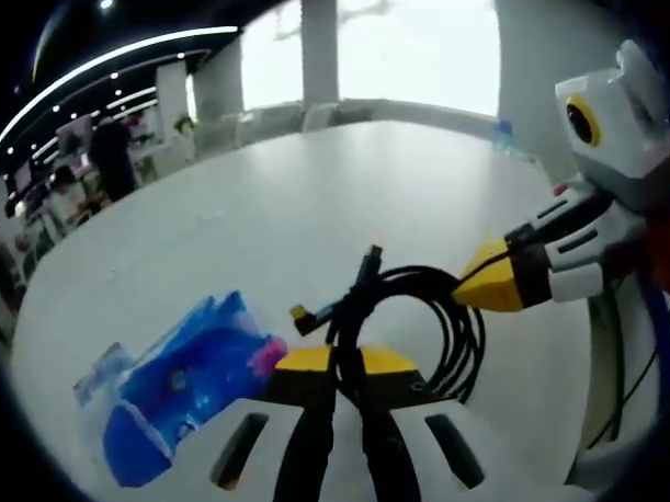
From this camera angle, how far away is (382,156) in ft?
2.119

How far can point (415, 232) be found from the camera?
12.11 inches

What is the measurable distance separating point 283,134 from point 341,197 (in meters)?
2.143

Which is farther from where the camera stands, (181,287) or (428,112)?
(428,112)

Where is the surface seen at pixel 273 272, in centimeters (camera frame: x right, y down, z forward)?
(-6.9, 2.4, 25.5)

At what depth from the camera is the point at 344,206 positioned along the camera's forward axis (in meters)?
0.376

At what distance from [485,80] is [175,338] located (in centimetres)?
232.0

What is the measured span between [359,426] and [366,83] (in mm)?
2713

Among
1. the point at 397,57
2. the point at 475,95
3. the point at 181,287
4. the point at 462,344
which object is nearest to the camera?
the point at 462,344

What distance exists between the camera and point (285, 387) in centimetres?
7.0

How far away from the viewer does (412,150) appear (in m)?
0.718

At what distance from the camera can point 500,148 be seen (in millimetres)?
958

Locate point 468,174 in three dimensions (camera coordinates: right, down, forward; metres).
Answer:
(0.358, -0.205, 0.527)

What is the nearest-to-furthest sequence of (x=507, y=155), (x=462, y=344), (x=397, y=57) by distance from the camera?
(x=462, y=344), (x=507, y=155), (x=397, y=57)

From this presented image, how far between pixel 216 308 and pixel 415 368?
152mm

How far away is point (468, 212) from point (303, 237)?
0.932 feet

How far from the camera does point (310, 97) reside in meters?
2.543

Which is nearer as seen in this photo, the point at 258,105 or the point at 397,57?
the point at 397,57

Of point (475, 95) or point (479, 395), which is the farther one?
point (475, 95)

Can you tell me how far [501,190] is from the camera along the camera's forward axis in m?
0.447

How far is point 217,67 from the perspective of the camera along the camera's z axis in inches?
134.99

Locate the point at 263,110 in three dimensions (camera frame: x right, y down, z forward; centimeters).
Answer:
(-72.2, -139.6, 193.4)

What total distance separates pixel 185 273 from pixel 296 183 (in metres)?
0.301
